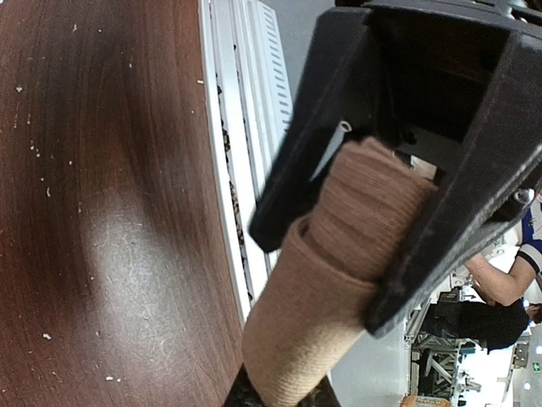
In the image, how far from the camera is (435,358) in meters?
2.825

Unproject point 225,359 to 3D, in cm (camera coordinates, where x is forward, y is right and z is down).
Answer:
(22.3, -4.6, 12.7)

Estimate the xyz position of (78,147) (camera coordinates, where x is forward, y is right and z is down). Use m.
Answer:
(0.147, -0.127, -0.041)

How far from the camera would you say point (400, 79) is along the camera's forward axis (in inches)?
3.44

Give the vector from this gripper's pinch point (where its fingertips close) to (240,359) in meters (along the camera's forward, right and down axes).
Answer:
(0.142, -0.036, 0.080)

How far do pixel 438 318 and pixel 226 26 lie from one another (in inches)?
104.11

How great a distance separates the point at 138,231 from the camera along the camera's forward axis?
0.179 meters

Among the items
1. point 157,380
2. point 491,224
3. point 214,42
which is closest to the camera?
point 491,224

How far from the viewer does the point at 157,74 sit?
19.6 centimetres

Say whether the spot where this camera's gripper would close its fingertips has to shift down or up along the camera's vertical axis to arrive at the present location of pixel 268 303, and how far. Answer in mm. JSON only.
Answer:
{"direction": "up", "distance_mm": 30}

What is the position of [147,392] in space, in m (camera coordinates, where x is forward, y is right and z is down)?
(0.163, -0.094, 0.129)

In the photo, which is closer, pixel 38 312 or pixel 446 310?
pixel 38 312

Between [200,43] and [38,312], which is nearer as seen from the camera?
[38,312]

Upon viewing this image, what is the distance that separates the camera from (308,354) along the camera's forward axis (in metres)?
0.065

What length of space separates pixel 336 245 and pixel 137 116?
18.3 centimetres

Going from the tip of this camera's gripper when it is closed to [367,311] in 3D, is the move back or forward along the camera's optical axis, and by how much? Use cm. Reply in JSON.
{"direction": "back", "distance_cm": 2.9}

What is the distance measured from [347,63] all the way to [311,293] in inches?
2.40

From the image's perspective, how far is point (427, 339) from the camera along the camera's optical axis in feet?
8.587

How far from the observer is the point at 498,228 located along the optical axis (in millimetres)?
74

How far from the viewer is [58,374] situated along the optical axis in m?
0.118

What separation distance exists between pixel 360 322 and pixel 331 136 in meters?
0.051

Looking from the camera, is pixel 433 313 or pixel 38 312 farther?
pixel 433 313

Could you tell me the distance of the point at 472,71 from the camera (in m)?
0.062

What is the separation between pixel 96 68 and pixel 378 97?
186 millimetres

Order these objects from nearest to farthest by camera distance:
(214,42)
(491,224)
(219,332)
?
(491,224) → (219,332) → (214,42)

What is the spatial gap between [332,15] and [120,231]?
0.170 meters

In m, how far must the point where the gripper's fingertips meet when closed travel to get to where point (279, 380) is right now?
0.028
